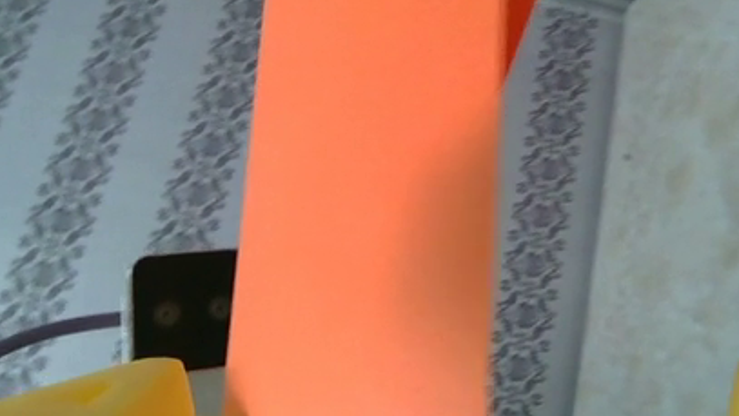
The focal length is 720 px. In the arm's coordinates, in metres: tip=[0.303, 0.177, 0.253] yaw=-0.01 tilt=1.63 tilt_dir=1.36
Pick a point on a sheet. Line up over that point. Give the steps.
Sheet: pixel (385, 133)
Spot straight below the gripper: right of the picture
Error right in the picture ≈ 0.019 m (measured parallel to the ground, though from here the point appears left of the landing spot)
Error up in the picture ≈ 0.045 m
Picture right, in the arm's axes = (cos(yaw), sin(yaw)) = (cos(-0.01), sin(-0.01)) = (1.000, -0.010)
Picture up, in the arm's axes = (-sin(yaw), cos(yaw)) = (0.010, 1.000)
Move = error right × picture right + error up × picture up = 0.019 × (1.000, -0.010) + 0.045 × (0.010, 1.000) = (0.019, 0.045) m
Target = tip + move = (0.303, 0.177) + (0.019, 0.045) = (0.322, 0.222) m
Distance to move = √(0.019² + 0.045²) = 0.049 m
Lined up to begin with (within 0.02 m)? 0.049 ≥ 0.02, so no
